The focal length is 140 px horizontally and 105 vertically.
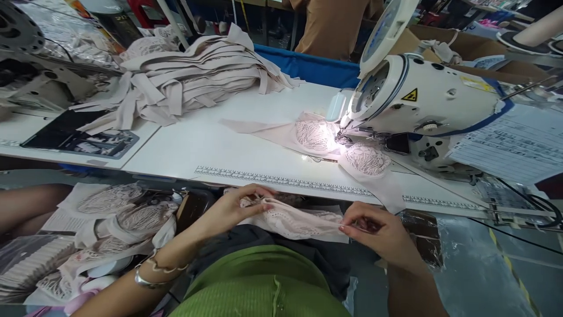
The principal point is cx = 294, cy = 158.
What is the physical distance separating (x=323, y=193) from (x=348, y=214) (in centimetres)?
10.9

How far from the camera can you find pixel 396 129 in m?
0.28

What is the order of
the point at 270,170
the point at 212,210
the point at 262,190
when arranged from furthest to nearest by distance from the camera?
the point at 270,170 > the point at 262,190 > the point at 212,210

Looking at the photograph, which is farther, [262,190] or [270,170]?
[270,170]

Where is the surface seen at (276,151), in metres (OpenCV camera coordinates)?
(-0.045, -0.024, 0.350)

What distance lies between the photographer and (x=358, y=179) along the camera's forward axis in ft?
1.07

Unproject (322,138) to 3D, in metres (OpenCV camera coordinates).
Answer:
(0.075, -0.072, 0.371)

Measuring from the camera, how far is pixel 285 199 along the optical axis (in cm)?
42.3

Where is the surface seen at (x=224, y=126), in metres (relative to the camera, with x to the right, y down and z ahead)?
(-0.183, -0.112, 0.364)

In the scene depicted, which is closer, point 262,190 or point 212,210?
point 212,210

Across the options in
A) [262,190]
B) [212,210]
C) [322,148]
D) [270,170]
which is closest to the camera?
[212,210]

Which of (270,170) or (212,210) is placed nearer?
(212,210)

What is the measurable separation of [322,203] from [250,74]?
558 mm

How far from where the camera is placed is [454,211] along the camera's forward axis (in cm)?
35.5

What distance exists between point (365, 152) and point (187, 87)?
0.49 meters

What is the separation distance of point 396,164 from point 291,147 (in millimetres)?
305

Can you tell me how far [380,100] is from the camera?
7.42 inches

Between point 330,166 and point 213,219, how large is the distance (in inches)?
10.91

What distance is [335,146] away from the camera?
38.4 centimetres

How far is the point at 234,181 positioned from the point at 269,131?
19.2 centimetres

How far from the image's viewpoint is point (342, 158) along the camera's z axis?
35.3 centimetres

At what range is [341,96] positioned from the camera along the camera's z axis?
0.28m

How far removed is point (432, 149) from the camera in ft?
1.19
